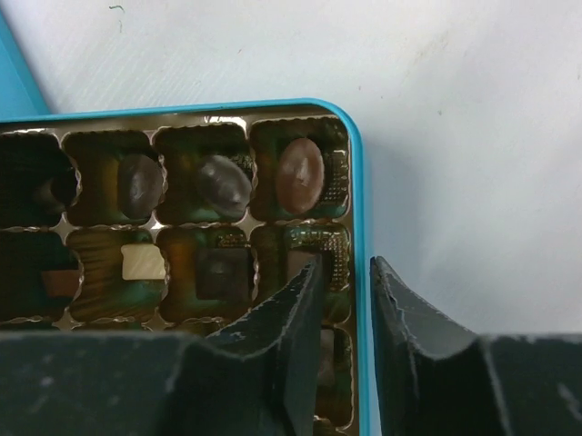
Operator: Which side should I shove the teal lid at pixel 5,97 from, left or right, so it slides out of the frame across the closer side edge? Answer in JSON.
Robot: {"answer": "right"}
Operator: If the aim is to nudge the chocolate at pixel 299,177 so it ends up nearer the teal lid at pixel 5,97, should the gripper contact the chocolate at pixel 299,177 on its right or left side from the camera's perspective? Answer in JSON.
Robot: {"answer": "right"}
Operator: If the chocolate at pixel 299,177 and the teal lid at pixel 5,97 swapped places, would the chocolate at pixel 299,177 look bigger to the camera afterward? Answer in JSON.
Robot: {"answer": "no"}
